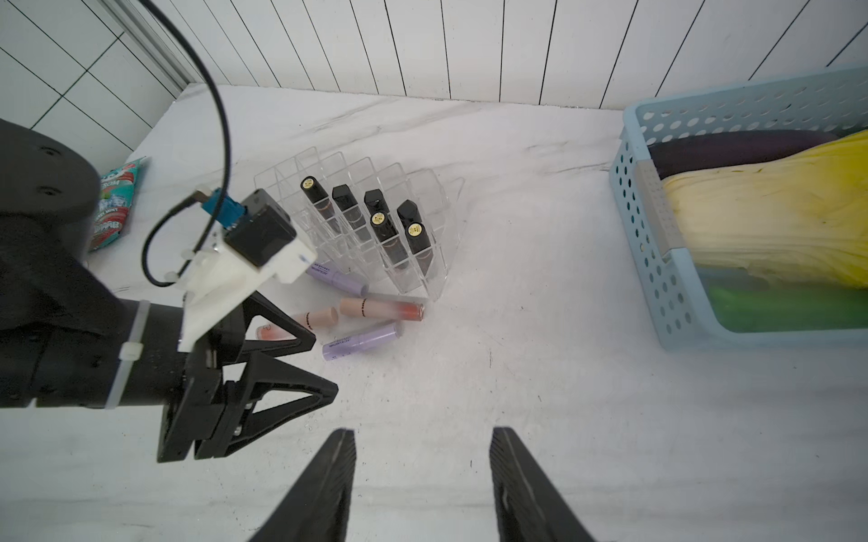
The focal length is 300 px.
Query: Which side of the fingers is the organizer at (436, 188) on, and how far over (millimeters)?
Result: right by 17 mm
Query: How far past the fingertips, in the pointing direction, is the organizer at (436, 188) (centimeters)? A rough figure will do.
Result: 34 cm
